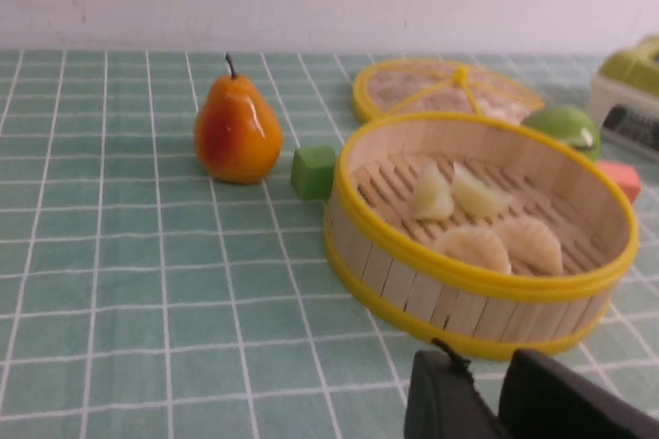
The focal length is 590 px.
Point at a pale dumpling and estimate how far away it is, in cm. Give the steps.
Position in the image: (433, 205)
Endpoints: (413, 190), (449, 192)
Apparent span = √((449 − 413)² + (192 − 190)²) = 36 px
Physical span ≈ 2.7 cm
Distance from the camera = focal length × physical span ÷ apparent span = 590 × 2.7 ÷ 36 = 44.2 cm
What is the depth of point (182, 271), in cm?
44.4
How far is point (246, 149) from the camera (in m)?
0.510
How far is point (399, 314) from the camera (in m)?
0.413
